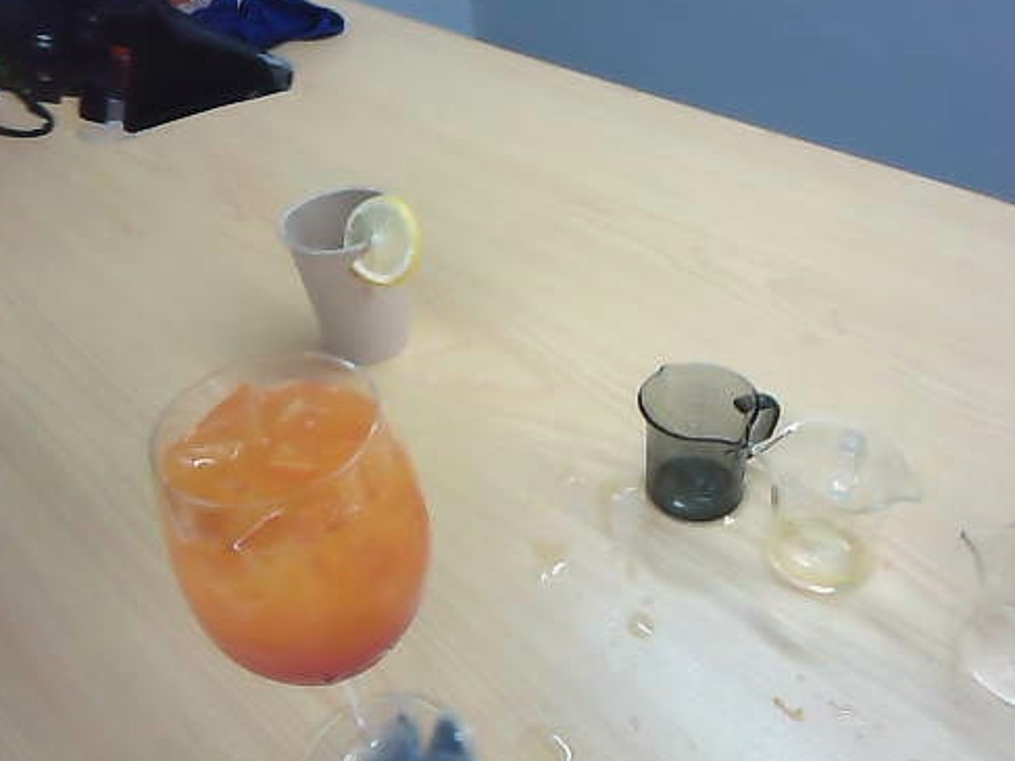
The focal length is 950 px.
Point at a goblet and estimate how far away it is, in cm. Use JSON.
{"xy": [299, 538], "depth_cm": 25.0}
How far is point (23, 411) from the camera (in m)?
0.599
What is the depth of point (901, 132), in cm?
178.7
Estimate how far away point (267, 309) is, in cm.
66.7
